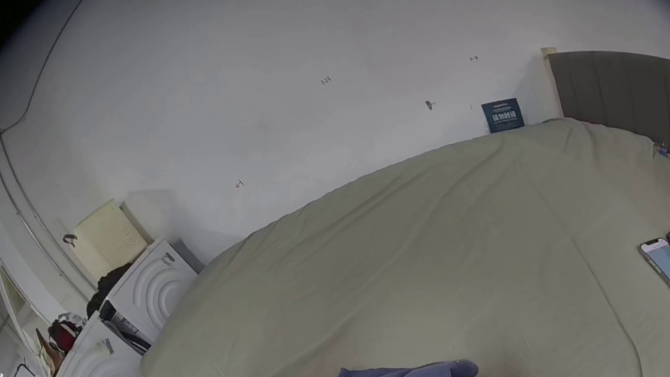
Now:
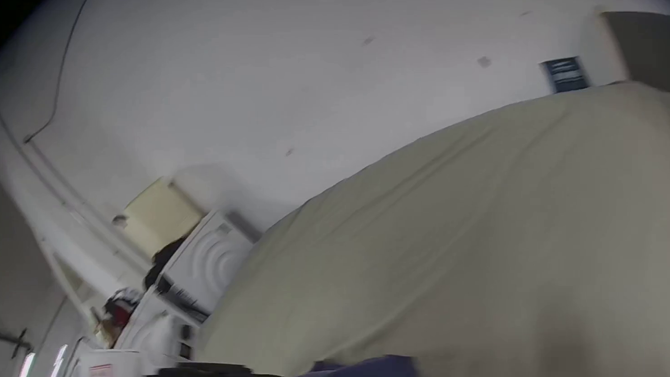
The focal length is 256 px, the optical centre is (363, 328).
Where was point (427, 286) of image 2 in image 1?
[362, 310]
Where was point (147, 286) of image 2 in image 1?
[90, 312]
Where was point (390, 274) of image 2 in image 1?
[329, 301]
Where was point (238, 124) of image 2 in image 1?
[192, 152]
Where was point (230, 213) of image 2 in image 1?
[175, 242]
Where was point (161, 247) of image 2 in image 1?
[107, 273]
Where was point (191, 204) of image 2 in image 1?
[139, 231]
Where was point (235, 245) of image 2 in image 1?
[179, 275]
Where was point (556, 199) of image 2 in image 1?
[478, 230]
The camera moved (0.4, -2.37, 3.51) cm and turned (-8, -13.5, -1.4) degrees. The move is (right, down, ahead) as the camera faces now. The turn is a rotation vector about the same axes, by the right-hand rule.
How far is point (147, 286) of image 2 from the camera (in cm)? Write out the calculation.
In image 1: (90, 312)
Lens distortion: too large to triangulate
Estimated depth ≈ 121.8 cm
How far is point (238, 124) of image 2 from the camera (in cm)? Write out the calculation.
In image 1: (192, 152)
Lens distortion: too large to triangulate
Estimated depth ≈ 94.5 cm
